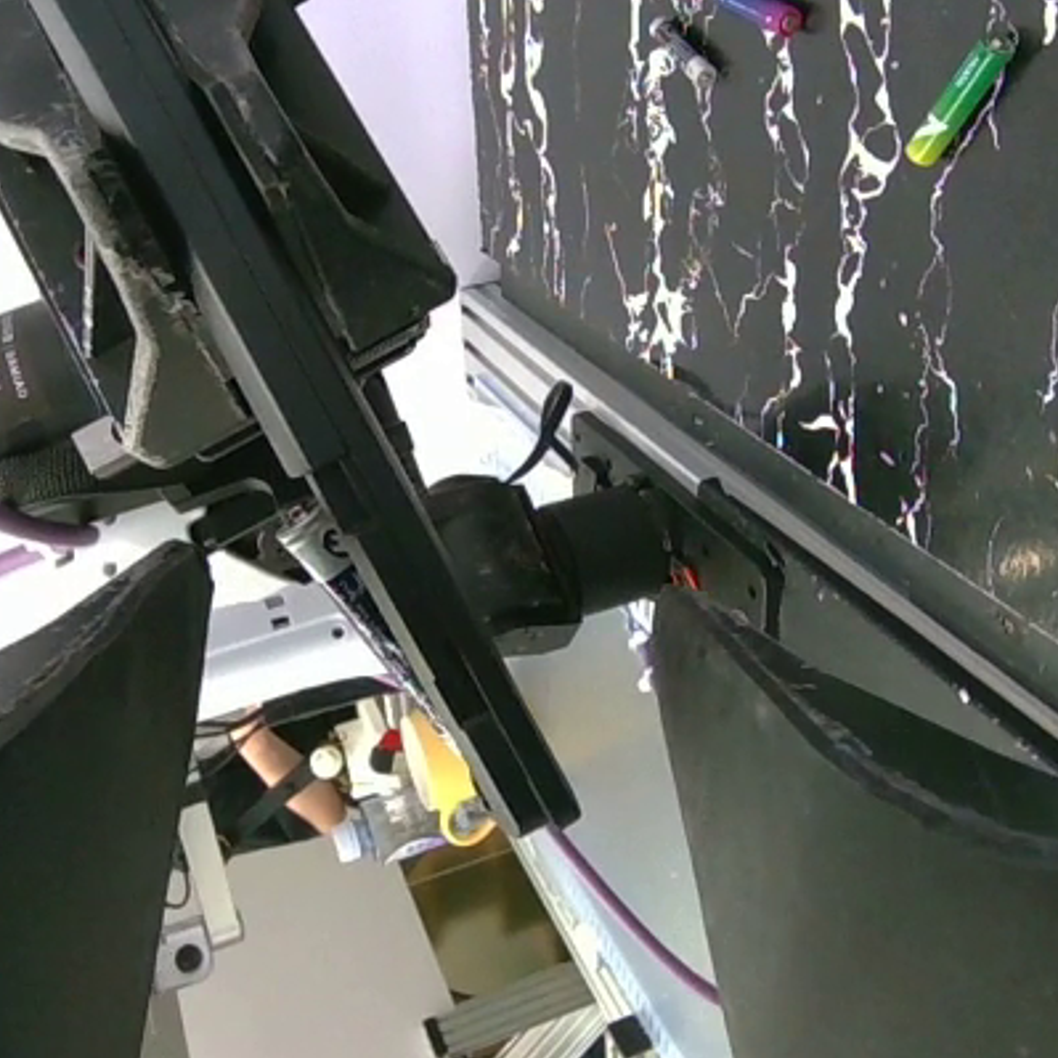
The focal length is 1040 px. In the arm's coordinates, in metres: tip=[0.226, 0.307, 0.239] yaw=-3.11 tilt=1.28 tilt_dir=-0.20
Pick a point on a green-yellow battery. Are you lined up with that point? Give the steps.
Green-yellow battery: at (985, 64)
Where the gripper would land if lowered vertically: (424, 610)
Offset right in the image ≈ -0.140 m (as if seen from straight overhead; perspective puts the point's pixel right of the landing spot)
Offset up in the image ≈ 0.020 m
Image right, in the arm's axes = (cos(yaw), sin(yaw)) = (cos(-3.11), sin(-3.11)) = (-1.000, -0.032)
Image up, in the arm's axes = (-sin(yaw), cos(yaw)) = (0.032, -1.000)
Move = offset right * image right + offset up * image up = -0.140 * (-1.000, -0.032) + 0.020 * (0.032, -1.000) = (0.141, -0.016) m
New position = tip + move = (0.226, 0.307) + (0.141, -0.016) = (0.367, 0.291) m
Length of the move = sqrt(0.141^2 + (-0.016)^2) = 0.142 m
Lined up (within 0.02 m)? 0.142 >= 0.02, so no
